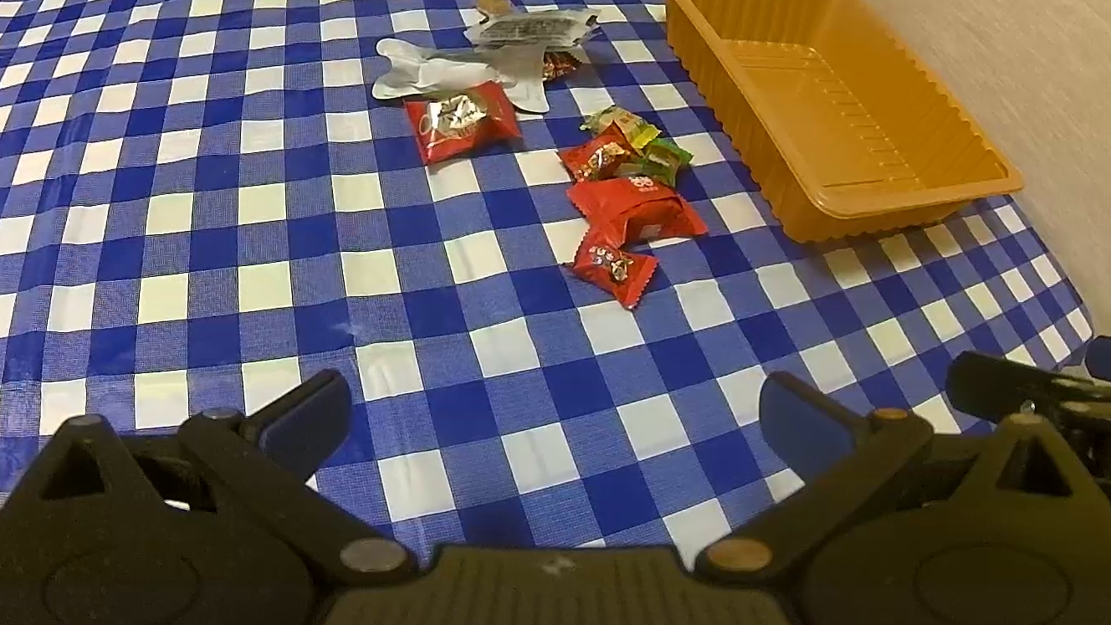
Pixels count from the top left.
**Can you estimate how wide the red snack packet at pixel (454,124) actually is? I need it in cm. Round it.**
I'd estimate 4 centimetres.

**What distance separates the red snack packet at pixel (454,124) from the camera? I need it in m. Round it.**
Maybe 0.36 metres.

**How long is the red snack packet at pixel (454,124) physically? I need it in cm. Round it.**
Best guess, 6 centimetres.

